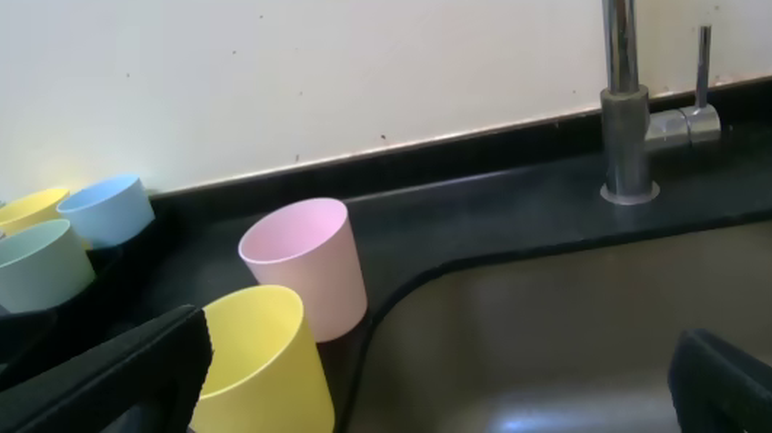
How far is it, along the gripper's heading, from the fingertips to the faucet, in inches? Number only. -> 11.0
Tell the distance of the fingers tips to the pink cup seen at <307, 260>. Use inches. Number only. -> 8.8
In this picture, the faucet is left of the gripper or right? -> right
